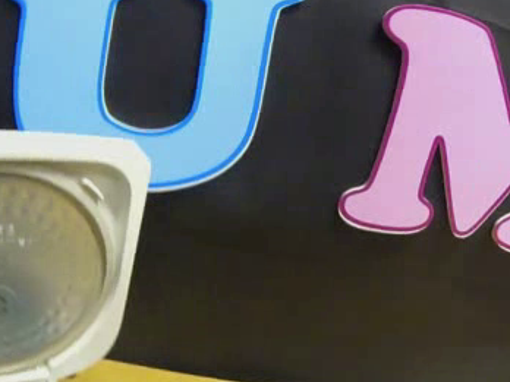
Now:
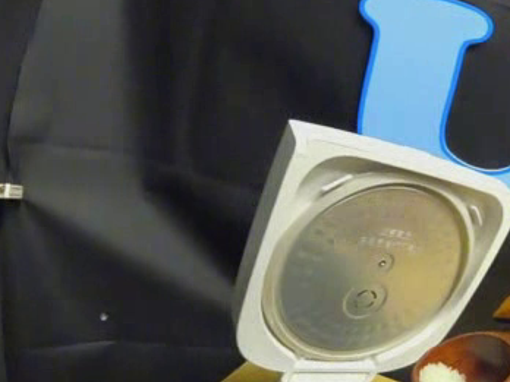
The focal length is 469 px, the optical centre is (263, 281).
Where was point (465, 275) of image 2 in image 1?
[112, 256]
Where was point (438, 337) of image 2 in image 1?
[114, 327]
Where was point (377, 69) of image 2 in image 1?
[26, 47]
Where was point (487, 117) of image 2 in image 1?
[150, 74]
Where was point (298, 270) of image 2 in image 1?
out of view
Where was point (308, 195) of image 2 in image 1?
out of view
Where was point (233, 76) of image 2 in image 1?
out of view
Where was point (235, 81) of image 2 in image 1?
out of view
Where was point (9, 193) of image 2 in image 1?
out of view
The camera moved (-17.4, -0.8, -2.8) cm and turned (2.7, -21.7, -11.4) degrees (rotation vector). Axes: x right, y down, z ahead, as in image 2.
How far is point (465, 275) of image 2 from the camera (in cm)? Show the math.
In image 1: (112, 256)
Lens distortion: too large to triangulate
Depth ≈ 43.2 cm
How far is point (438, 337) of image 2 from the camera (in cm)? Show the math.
In image 1: (114, 327)
Lens distortion: too large to triangulate
Depth ≈ 47.0 cm
